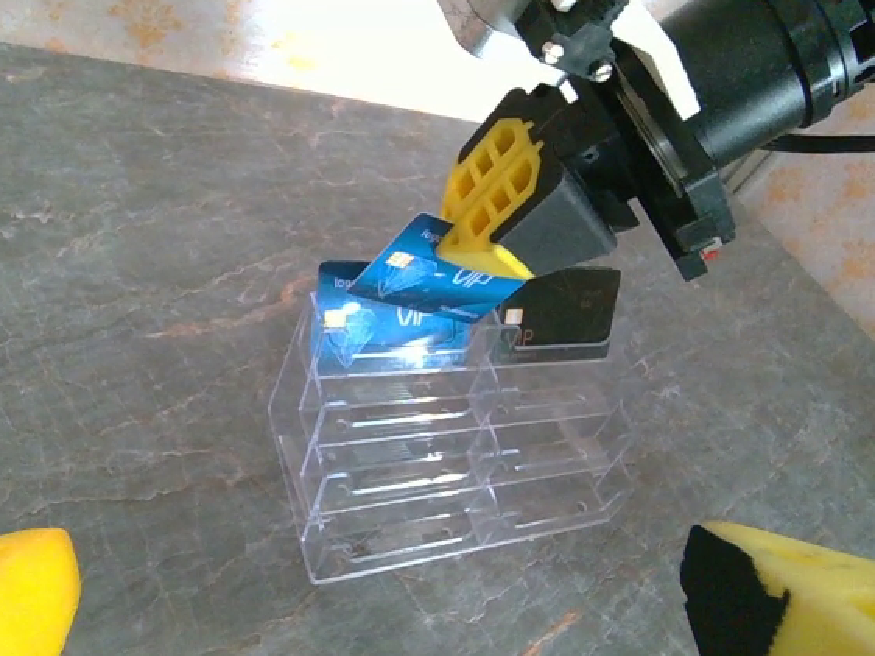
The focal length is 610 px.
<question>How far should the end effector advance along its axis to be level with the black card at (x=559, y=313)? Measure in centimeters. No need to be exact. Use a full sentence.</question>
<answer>For the fingertips to be even with the black card at (x=559, y=313), the arm must advance 25 cm.</answer>
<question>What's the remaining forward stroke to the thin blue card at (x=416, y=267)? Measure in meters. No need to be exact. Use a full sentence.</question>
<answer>Moving straight along its axis, the tool tip reaches the level of the thin blue card at (x=416, y=267) after 0.19 m.</answer>
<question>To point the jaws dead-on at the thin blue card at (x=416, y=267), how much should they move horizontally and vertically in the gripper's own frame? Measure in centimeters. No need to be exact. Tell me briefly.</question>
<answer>You'd move 2 cm to the right and 2 cm down.</answer>
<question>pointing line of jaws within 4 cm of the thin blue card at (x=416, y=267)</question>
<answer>Yes.</answer>
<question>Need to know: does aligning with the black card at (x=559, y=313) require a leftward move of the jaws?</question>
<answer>No.</answer>
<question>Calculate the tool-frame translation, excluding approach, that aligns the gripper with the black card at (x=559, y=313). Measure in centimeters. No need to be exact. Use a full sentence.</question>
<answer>Move the gripper 10 cm to the right and 7 cm down.</answer>
